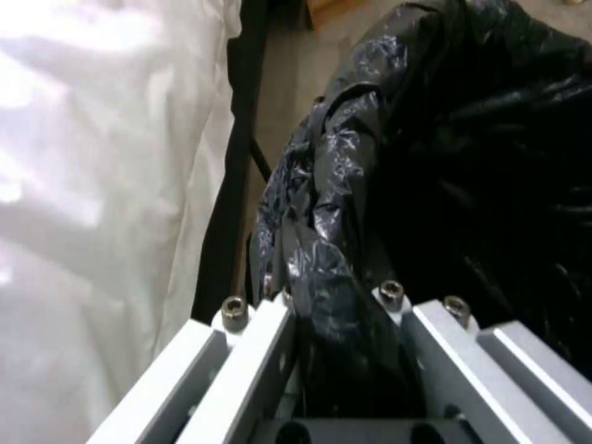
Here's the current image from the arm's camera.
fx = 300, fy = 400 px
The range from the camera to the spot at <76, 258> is 194 millimetres.
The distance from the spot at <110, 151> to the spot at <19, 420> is 138 millimetres.
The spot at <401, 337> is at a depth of 89 millimetres.
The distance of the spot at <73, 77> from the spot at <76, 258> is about 101 millimetres.
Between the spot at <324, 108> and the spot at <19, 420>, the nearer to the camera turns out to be the spot at <324, 108>.
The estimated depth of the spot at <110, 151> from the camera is 229 millimetres.
